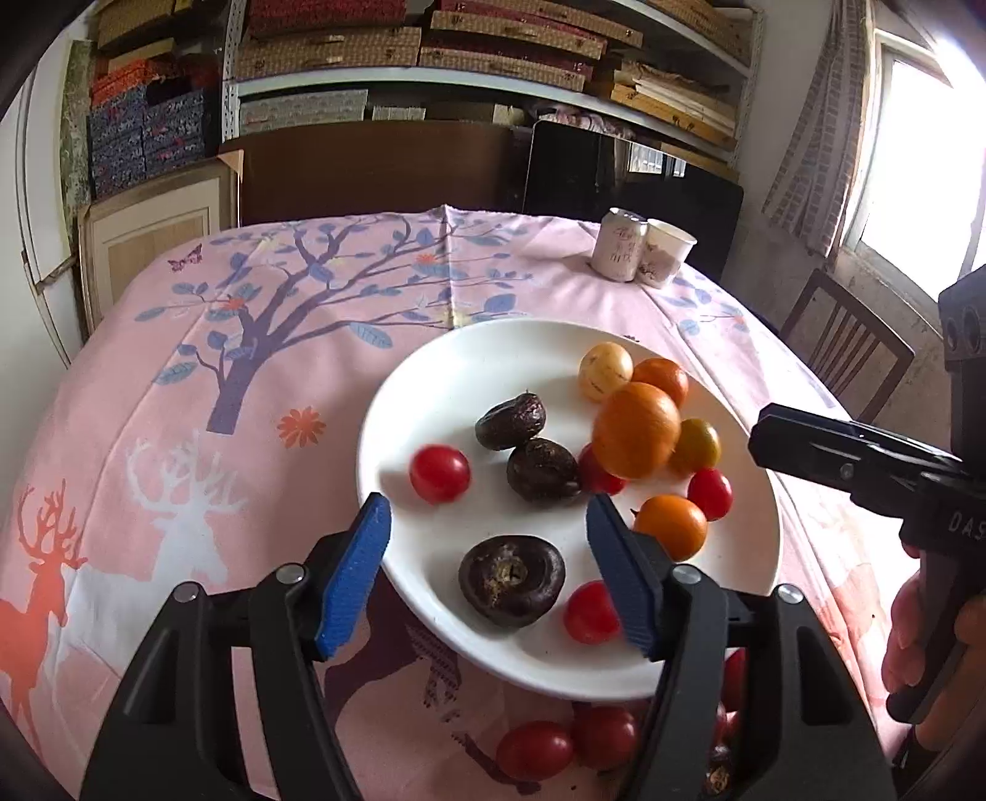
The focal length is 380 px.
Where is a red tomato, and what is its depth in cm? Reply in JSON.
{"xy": [440, 474], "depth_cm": 17.6}
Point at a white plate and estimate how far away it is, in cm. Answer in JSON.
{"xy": [431, 376], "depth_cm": 23.2}
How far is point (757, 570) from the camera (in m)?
0.159
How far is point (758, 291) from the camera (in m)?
1.260
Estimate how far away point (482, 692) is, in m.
0.132
